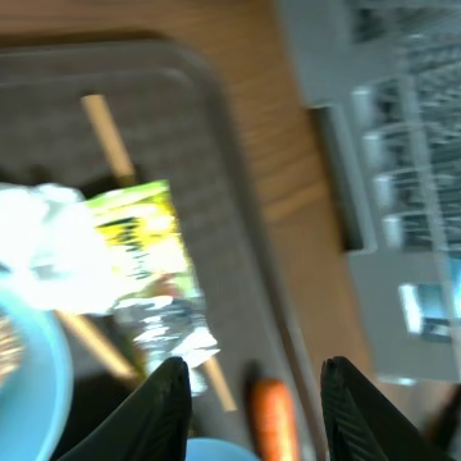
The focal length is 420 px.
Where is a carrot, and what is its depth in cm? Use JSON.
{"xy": [273, 415], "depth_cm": 31.6}
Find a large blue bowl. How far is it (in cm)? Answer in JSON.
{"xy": [0, 427], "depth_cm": 19.9}
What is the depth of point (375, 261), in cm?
41.7
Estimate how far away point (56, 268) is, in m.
0.197
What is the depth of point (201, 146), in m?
0.313
